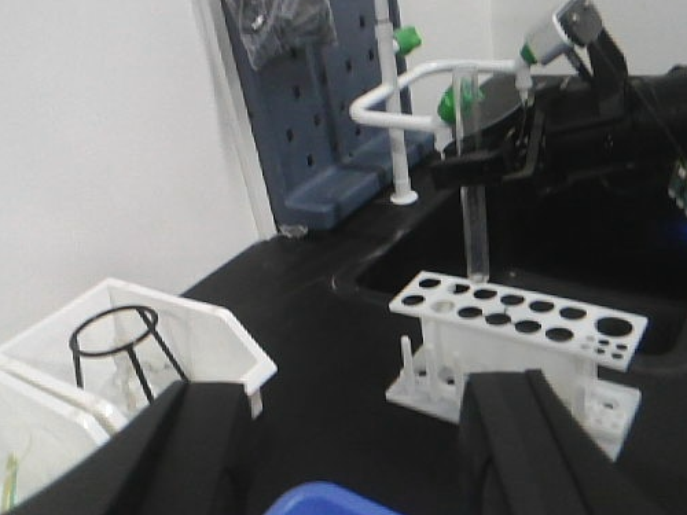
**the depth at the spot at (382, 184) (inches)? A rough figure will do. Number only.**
42

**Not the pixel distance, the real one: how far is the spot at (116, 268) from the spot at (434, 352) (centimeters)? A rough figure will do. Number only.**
43

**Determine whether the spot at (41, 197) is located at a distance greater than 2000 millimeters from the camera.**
no

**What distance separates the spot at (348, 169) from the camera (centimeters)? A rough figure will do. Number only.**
109

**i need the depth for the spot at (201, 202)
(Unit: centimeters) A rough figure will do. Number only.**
94

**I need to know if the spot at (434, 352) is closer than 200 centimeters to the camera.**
yes

